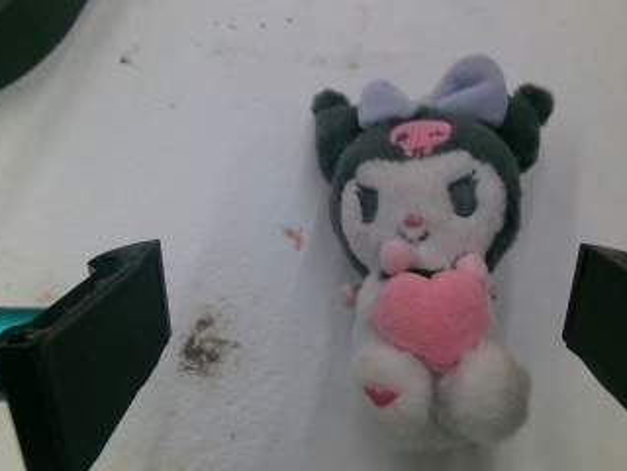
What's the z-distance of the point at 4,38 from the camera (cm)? 21.0cm
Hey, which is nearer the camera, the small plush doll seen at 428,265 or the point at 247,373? The small plush doll seen at 428,265
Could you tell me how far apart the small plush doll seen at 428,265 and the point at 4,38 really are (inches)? 9.0in
